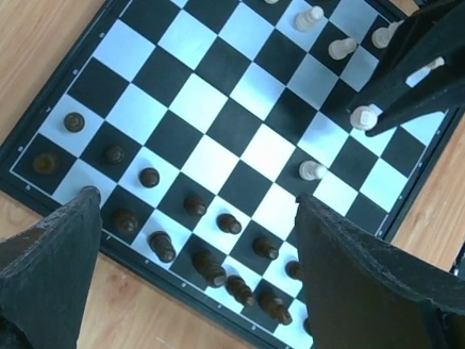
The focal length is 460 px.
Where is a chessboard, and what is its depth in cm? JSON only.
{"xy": [182, 113], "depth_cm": 36.8}
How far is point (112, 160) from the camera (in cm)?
33.6
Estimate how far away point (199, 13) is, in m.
0.37
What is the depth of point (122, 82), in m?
0.36
